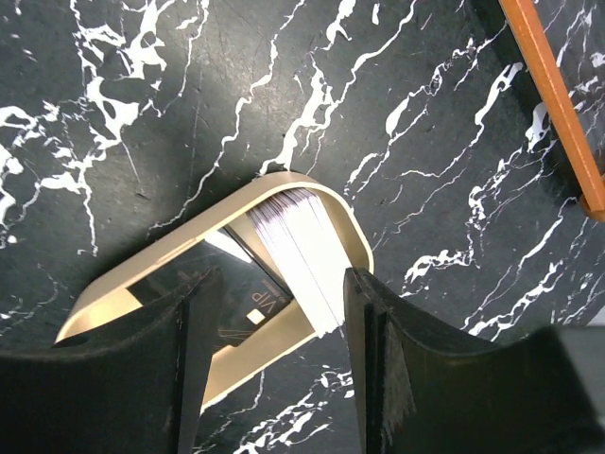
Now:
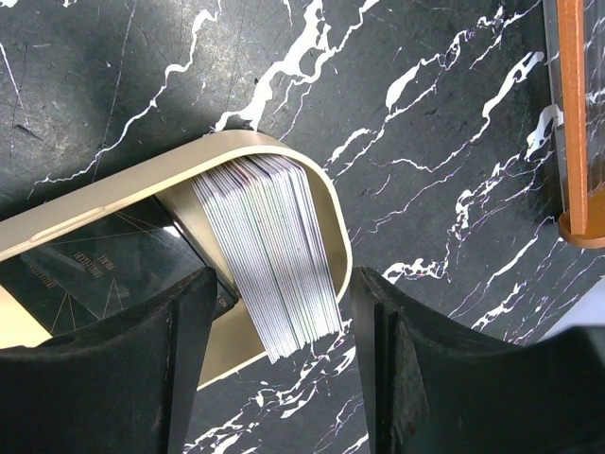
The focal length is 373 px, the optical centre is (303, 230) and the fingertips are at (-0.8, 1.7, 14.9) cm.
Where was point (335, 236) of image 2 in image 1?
[357, 241]
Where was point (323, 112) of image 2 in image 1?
[337, 147]
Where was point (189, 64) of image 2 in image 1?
[236, 134]
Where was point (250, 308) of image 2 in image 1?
[300, 302]
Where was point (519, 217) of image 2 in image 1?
[537, 202]
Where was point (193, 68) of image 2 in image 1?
[239, 136]
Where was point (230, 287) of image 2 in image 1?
[286, 287]
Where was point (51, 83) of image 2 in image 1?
[154, 164]
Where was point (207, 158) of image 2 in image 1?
[254, 197]
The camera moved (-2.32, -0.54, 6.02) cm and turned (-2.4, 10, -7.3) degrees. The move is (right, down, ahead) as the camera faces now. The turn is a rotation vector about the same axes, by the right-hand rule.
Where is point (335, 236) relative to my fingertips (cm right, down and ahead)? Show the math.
Match in image 1: (357, 241)
Lens distortion: small
Corrected for the turn = (357, 241) rotated by (2.4, -10, 7.3) degrees = (291, 228)
Disparity in x = 291 − 335 = -44 px
Pixels from centre = 291 − 303 = -12 px
Depth = (focal length × move right − pixels from centre × move ahead) / disparity = (373 × (-2.32) − (-12) × 6.02) / (-44) = (-865.36 − (-72.24)) / (-44) = -793.12 / (-44) = 18.0 cm
Right of the camera = (x − centre x) × depth / focal length = (335 − 303) × 18.0 / 373 = 1.5 cm
Down from the camera = (y − centre y) × depth / focal length = (236 − 230) × 18.0 / 373 = 0.3 cm
From the fingertips = (right, down, depth) − fingertips = (1.5, 0.3, 18.0) − (-0.8, 1.7, 14.9) = (2.3, -1.4, 3.1) cm
If I closed now, would that point be between the fingertips? no
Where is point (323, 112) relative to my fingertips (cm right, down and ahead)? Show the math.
Match in image 1: (337, 147)
Lens distortion: small
Corrected for the turn = (337, 147) rotated by (2.4, -10, 7.3) degrees = (283, 132)
Disparity in x = 283 − 323 = -40 px
Pixels from centre = 283 − 303 = -20 px
Depth = (focal length × move right − pixels from centre × move ahead) / disparity = (373 × (-2.32) − (-20) × 6.02) / (-40) = (-865.36 − (-120.4)) / (-40) = -744.96 / (-40) = 18.6 cm
Right of the camera = (x − centre x) × depth / focal length = (323 − 303) × 18.6 / 373 = 1.0 cm
Down from the camera = (y − centre y) × depth / focal length = (112 − 230) × 18.6 / 373 = -5.9 cm
From the fingertips = (right, down, depth) − fingertips = (1.0, -5.9, 18.6) − (-0.8, 1.7, 14.9) = (1.8, -7.6, 3.7) cm
If I closed now, would that point be between the fingertips? no
